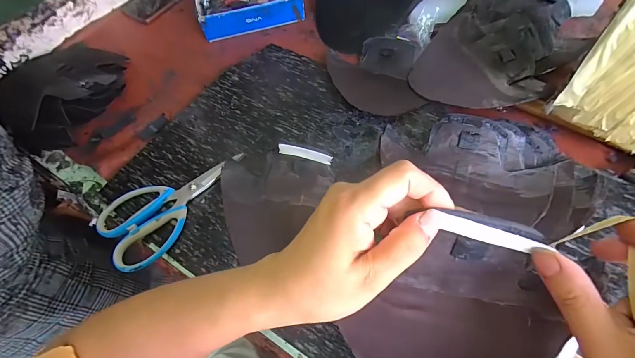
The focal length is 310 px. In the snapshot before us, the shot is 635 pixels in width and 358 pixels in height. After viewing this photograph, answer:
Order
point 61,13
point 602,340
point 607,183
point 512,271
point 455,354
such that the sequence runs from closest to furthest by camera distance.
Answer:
1. point 602,340
2. point 512,271
3. point 455,354
4. point 607,183
5. point 61,13

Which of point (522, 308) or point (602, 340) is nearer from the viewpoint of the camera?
point (602, 340)

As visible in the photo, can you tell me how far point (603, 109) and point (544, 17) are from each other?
191mm

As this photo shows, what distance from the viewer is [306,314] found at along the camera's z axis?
0.19m

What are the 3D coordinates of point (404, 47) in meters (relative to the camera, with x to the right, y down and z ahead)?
(0.146, -0.221, 0.514)

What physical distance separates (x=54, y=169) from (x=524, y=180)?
24.72 inches

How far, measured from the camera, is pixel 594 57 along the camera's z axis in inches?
13.39

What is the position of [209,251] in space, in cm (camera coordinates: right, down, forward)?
(-12.6, 8.5, 35.5)

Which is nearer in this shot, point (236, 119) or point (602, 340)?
point (602, 340)

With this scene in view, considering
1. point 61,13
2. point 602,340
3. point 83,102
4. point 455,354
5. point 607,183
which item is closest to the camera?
point 602,340

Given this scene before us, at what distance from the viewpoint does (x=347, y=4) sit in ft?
1.81

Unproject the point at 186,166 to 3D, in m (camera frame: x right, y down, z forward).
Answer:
(-0.177, -0.017, 0.414)

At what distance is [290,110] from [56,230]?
0.39 metres

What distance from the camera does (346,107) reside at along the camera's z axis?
0.45 m

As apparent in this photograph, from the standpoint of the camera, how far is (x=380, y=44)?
520 mm

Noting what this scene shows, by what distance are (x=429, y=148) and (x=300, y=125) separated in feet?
0.59

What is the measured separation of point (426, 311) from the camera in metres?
0.22

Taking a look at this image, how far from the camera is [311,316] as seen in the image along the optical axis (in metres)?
0.18

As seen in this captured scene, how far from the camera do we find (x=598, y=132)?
1.254 feet

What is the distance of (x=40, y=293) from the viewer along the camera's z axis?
0.39 meters

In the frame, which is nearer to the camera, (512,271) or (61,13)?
(512,271)

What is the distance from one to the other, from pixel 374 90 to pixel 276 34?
246mm

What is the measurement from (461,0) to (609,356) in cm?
52.5
